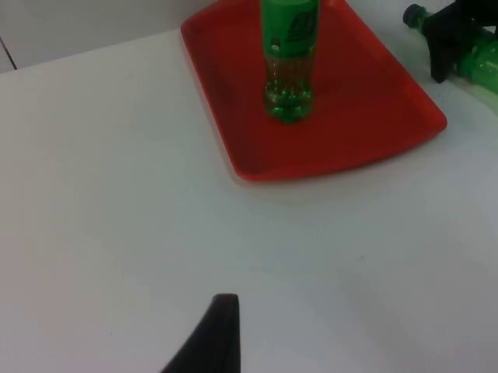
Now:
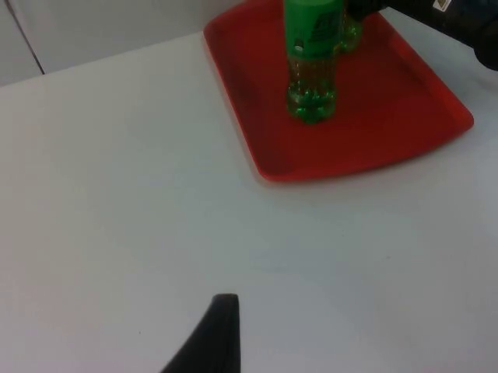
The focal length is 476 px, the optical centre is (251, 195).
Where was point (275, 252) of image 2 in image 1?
[252, 252]
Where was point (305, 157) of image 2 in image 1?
[282, 156]
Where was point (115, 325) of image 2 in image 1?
[88, 327]
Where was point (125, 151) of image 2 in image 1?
[99, 149]
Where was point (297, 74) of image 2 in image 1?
[274, 74]
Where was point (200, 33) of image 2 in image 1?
[177, 30]
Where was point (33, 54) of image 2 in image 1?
[5, 49]
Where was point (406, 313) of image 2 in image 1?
[380, 312]
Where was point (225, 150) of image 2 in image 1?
[201, 149]
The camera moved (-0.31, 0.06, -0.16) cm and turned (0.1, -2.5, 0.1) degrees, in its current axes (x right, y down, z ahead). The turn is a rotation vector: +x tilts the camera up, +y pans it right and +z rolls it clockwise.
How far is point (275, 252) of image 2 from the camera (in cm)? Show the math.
Match in image 1: (252, 252)
Lens distortion: small
Corrected for the turn = (252, 252) rotated by (-0.1, 2.5, -0.1) degrees = (273, 253)
Parallax in x = 273 - 275 = -2 px, too small to triangulate
Depth ≈ 47.4 cm
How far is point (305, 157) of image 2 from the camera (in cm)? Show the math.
Match in image 1: (282, 156)
Lens distortion: small
Corrected for the turn = (282, 156) rotated by (-0.1, 2.5, -0.1) degrees = (303, 157)
Parallax in x = 303 - 305 = -2 px, too small to triangulate
Depth ≈ 54.9 cm
